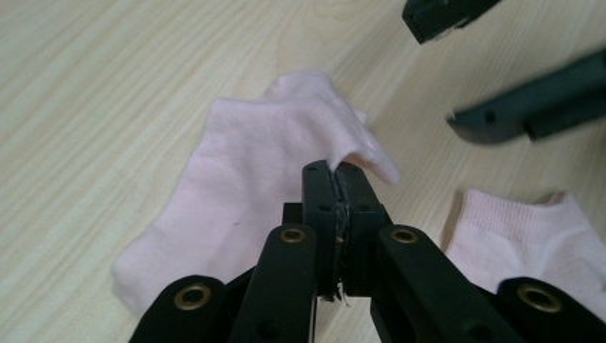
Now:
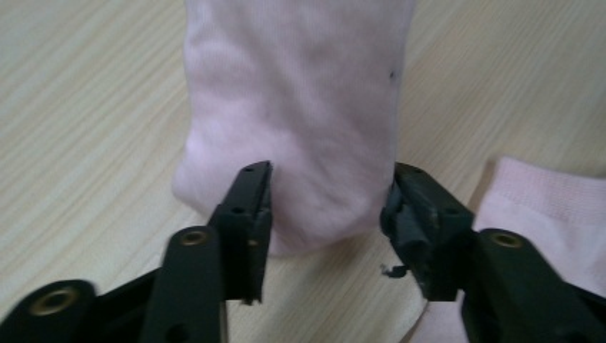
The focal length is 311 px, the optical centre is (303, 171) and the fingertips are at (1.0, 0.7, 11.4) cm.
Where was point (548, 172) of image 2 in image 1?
[505, 201]
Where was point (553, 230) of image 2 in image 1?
[512, 250]
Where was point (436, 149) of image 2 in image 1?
[413, 182]
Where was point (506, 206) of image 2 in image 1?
[475, 232]
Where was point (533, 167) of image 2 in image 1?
[494, 198]
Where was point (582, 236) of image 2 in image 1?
[533, 253]
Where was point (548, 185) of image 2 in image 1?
[505, 212]
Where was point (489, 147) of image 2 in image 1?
[456, 179]
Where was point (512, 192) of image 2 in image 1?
[478, 219]
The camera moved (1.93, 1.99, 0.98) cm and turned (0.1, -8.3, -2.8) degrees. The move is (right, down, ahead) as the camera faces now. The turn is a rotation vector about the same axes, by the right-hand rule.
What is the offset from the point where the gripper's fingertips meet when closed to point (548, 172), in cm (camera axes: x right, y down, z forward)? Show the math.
In image 1: (505, 201)
Lens distortion: small
Corrected for the turn = (505, 201) rotated by (-0.1, 8.3, 2.8) degrees = (574, 217)
Disparity in y = 217 - 172 = 45 px
Pixels from centre = 217 - 171 = 46 px
Depth = (focal length * move down - pixels from centre * move ahead) / disparity = (311 * 1.99 - 46 * 0.98) / 45 = (618.89 - 45.08) / 45 = 573.81 / 45 = 12.8 cm
Right of the camera = (x - centre x) * depth / focal length = (548 - 303) * 12.8 / 311 = 10.1 cm
Down from the camera = (y - centre y) * depth / focal length = (172 - 171) * 12.8 / 311 = 0.0 cm
From the fingertips = (right, down, depth) - fingertips = (10.1, 0.0, 12.8) - (1.0, 0.7, 11.4) = (9.1, -0.7, 1.4) cm
If I closed now, would that point be between the fingertips? no
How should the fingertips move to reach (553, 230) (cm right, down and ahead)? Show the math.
In image 1: (512, 250)
Lens distortion: small
Corrected for the turn = (512, 250) rotated by (-0.1, 8.3, 2.8) degrees = (580, 273)
Disparity in y = 273 - 230 = 43 px
Pixels from centre = 273 - 171 = 102 px
Depth = (focal length * move down - pixels from centre * move ahead) / disparity = (311 * 1.99 - 102 * 0.98) / 43 = (618.89 - 99.96) / 43 = 518.93 / 43 = 12.1 cm
Right of the camera ~ 9.9 cm
Down from the camera ~ 2.3 cm
From the fingertips = (right, down, depth) - fingertips = (9.9, 2.3, 12.1) - (1.0, 0.7, 11.4) = (8.9, 1.6, 0.7) cm
If I closed now, would that point be between the fingertips? no
